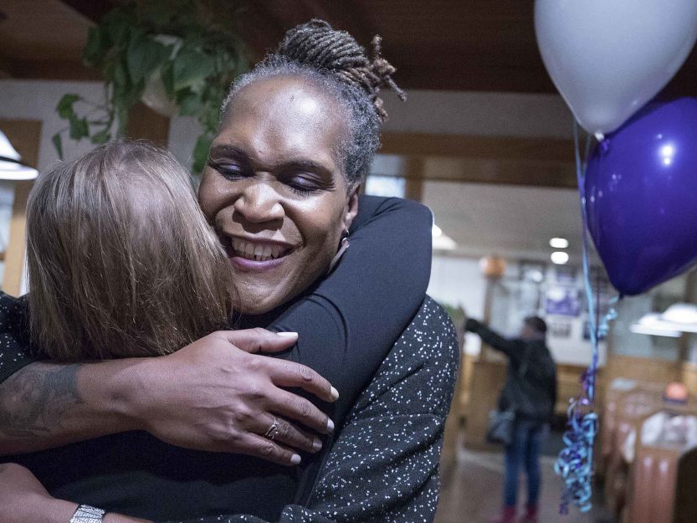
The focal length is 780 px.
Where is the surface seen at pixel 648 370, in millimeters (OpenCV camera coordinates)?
(3602, 1311, 9625)

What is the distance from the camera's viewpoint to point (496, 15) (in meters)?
2.74

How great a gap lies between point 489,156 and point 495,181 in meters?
0.52

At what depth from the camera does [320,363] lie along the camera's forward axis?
82 centimetres

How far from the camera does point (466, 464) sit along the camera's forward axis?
7.89 m

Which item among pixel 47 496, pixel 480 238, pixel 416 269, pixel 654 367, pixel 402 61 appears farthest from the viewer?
pixel 480 238

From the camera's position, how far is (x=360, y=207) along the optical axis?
1097 mm

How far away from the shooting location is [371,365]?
2.83 ft

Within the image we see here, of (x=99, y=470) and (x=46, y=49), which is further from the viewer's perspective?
(x=46, y=49)

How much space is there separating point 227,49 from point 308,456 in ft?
5.26

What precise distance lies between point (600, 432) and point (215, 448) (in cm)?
714

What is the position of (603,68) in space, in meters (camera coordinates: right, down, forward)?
(0.66, -0.50, 2.05)

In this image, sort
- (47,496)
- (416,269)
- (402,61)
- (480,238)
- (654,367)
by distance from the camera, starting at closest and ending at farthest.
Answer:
(47,496)
(416,269)
(402,61)
(654,367)
(480,238)

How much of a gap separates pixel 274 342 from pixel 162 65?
154 cm

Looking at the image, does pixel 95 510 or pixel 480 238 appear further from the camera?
pixel 480 238

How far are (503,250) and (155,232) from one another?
12.8 meters

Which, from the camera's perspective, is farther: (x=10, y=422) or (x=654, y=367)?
(x=654, y=367)

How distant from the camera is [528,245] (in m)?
12.0

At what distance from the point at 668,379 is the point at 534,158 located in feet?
22.8

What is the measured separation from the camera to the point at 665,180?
6.87 ft

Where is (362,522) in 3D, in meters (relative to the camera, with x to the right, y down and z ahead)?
(0.01, 0.27, 0.81)

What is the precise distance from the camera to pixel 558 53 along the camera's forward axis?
2085mm

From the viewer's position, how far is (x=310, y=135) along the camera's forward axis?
2.88ft
